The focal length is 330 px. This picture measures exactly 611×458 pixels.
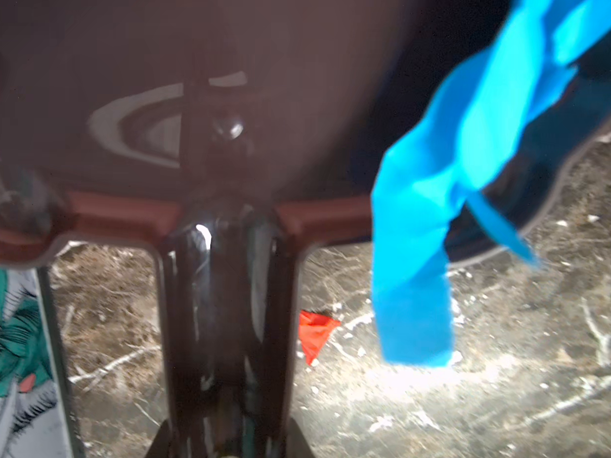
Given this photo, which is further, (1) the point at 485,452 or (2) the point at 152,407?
(1) the point at 485,452

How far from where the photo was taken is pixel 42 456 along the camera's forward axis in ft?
1.236

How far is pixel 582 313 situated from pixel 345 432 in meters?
0.279

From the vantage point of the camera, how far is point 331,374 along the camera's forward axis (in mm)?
409

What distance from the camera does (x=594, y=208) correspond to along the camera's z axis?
1.411 feet

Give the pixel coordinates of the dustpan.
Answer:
[123, 87]

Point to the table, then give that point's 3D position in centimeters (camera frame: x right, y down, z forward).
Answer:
(484, 422), at (19.3, 20.4, 41.9)

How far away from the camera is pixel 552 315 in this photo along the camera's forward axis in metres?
0.425

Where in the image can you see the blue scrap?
[428, 226]

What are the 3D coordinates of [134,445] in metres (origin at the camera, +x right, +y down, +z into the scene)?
(-0.224, 0.269, 0.389)

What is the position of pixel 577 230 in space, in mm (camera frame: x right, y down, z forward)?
(278, 4, 429)

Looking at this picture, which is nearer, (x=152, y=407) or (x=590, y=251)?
(x=152, y=407)

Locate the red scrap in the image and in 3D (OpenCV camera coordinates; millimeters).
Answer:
[315, 332], at (9, 116, 407)

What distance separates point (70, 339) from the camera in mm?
386

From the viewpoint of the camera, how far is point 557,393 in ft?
1.391

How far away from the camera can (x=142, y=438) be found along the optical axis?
39.0cm

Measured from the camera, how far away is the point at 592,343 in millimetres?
427

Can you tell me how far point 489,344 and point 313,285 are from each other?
0.655 ft

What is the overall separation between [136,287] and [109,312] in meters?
0.051

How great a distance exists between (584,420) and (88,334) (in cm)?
58.2
